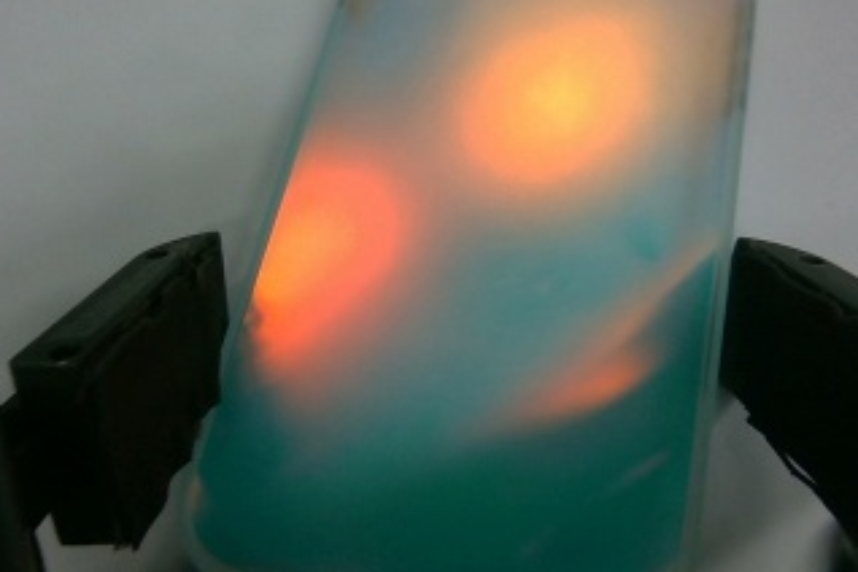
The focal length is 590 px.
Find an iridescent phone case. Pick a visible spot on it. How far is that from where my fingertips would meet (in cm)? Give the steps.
Where the fingertips would meet: at (468, 287), depth: about 11.4 cm
Iridescent phone case: at (468, 362), depth: about 8.7 cm
Ahead = object depth - fingertip depth = 8.7 - 11.4 = -2.7 cm
Right of the fingertips: about -0.2 cm
Down from the fingertips: about 0.9 cm
Distance = sqrt(ahead^2 + right^2 + down^2) = sqrt((-2.7)^2 + (-0.2)^2 + 0.9^2) = 2.9 cm
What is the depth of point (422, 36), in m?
0.108
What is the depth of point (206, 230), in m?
0.099
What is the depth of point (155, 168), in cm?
10.6
